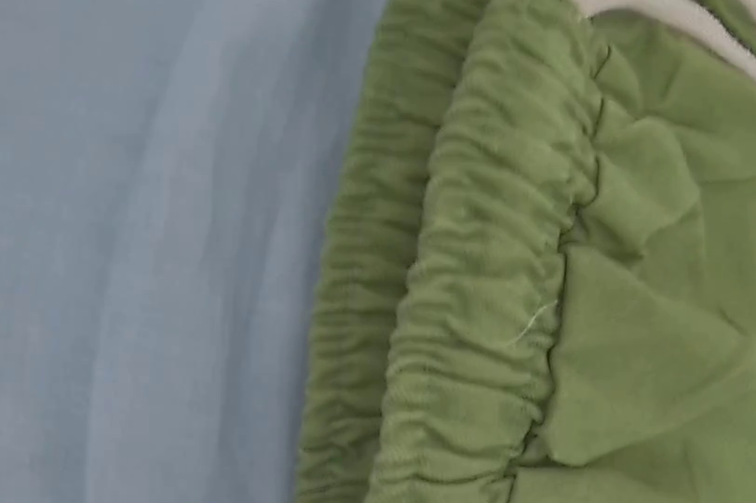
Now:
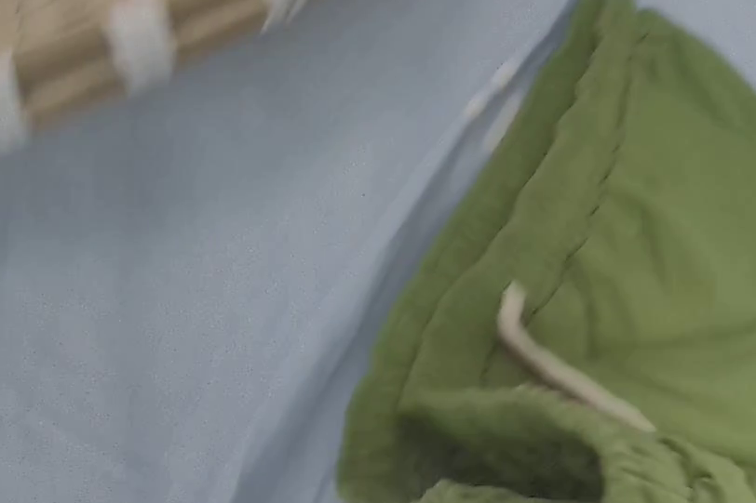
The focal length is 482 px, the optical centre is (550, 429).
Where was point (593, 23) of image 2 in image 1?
out of view
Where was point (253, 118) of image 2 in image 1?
out of view
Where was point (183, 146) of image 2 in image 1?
out of view
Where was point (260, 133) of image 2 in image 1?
out of view
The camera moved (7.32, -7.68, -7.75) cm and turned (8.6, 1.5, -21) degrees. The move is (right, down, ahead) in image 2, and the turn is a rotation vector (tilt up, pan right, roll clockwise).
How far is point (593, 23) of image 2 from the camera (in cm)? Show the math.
Match in image 1: out of view, so can't triangulate
Estimated depth ≈ 16.2 cm
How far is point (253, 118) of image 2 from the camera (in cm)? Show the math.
Match in image 1: out of view, so can't triangulate
Estimated depth ≈ 11.6 cm
